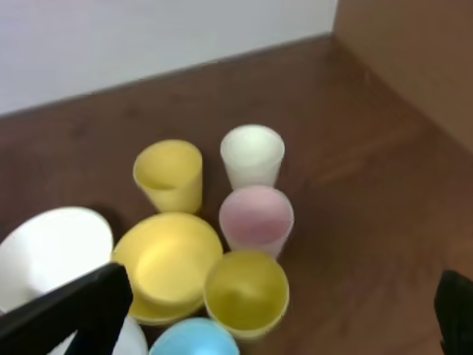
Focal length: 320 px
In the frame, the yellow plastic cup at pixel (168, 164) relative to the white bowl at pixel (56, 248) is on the right.
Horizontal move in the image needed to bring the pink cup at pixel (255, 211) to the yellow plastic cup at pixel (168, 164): left.
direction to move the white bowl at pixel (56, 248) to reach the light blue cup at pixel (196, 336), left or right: right
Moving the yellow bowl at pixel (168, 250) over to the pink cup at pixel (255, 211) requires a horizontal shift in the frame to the right.
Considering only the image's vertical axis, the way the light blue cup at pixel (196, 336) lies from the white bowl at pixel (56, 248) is down.
